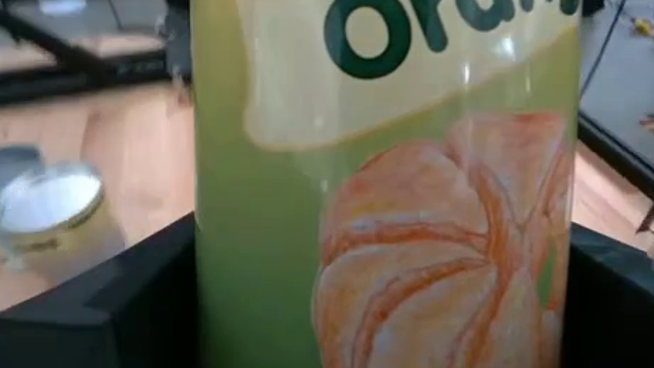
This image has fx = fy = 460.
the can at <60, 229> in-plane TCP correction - 178 mm to the left, 99 mm down
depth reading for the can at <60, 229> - 287 mm
